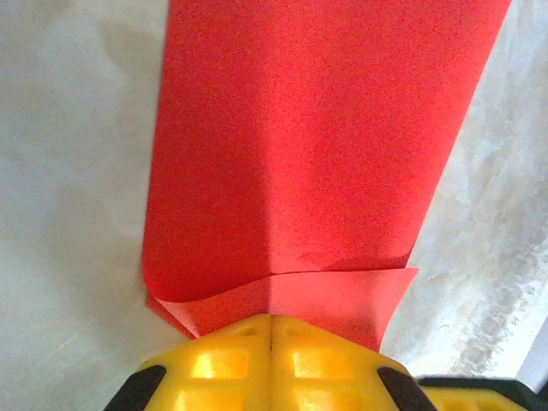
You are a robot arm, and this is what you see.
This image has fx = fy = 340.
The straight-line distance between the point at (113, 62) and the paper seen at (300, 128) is 1.6 inches.
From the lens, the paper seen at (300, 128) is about 3.0 inches away.
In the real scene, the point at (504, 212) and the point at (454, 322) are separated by 2.8 inches, point to point.
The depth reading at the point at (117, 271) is 2.4 inches.
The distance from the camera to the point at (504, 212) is 7.6 inches.
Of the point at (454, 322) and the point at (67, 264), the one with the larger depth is the point at (454, 322).
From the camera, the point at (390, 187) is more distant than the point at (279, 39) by 1.6 inches.
